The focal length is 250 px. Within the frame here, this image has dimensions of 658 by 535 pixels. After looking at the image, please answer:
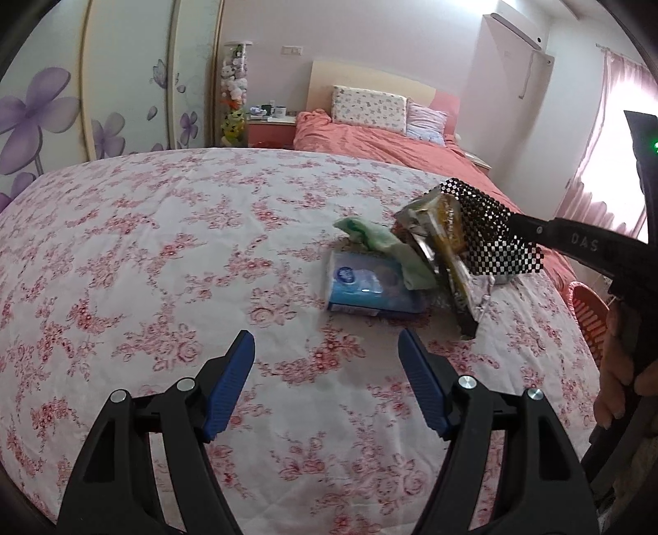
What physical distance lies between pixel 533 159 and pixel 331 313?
342.0 cm

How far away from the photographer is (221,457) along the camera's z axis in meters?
0.102

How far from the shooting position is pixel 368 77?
5.915 ft

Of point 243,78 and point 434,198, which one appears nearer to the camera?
point 434,198

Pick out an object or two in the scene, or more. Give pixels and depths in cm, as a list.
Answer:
- tissue pack (366, 284): 19.0 cm

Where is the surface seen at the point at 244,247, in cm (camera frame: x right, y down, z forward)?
(-7.7, -2.0, 22.7)

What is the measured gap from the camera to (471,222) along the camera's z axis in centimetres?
18.8

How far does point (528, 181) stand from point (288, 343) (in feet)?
11.229

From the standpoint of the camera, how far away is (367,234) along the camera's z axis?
0.208 metres

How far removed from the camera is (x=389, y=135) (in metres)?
1.850

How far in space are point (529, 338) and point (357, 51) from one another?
2.535 m

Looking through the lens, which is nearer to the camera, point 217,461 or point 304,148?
point 217,461

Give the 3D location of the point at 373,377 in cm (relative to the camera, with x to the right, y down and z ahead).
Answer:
(3.0, 7.2, 15.6)

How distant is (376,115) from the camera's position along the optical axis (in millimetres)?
1878

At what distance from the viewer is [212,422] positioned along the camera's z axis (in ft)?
0.204

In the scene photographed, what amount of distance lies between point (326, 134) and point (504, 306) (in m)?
1.619

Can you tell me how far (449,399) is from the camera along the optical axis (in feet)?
0.222

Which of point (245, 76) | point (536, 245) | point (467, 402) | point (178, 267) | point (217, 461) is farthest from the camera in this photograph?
point (245, 76)
